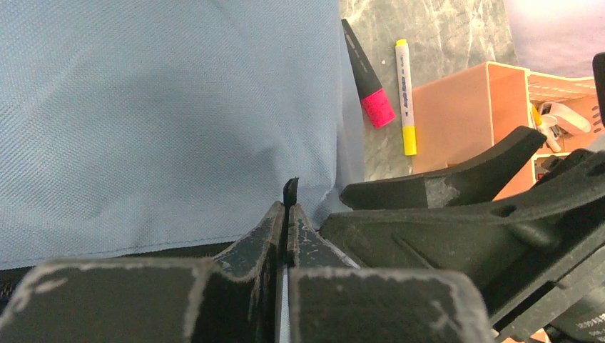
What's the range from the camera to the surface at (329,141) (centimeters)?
17.9 centimeters

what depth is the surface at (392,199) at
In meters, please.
0.197 meters

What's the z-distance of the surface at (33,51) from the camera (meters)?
0.111 meters

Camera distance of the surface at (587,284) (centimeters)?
11.6 centimeters

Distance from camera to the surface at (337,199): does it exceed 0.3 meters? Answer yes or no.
No

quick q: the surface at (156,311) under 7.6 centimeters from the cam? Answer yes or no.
Yes

